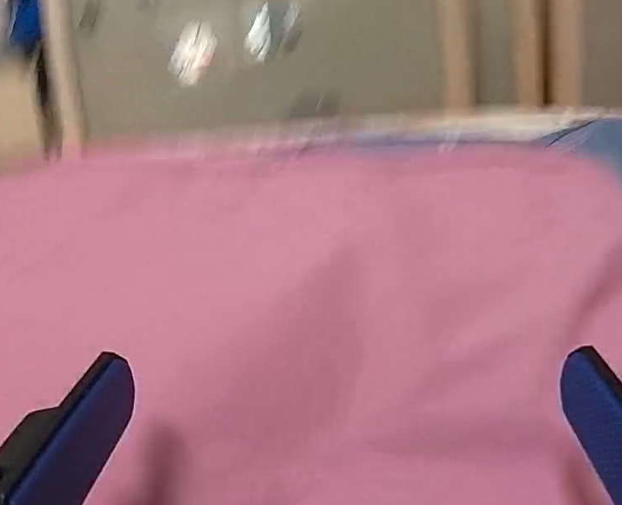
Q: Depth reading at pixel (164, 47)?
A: 85.1 centimeters.
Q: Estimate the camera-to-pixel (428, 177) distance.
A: 25.6 centimeters.
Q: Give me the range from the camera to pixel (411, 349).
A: 15.7 centimeters.
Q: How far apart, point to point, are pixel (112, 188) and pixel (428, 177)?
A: 16.9 centimeters.
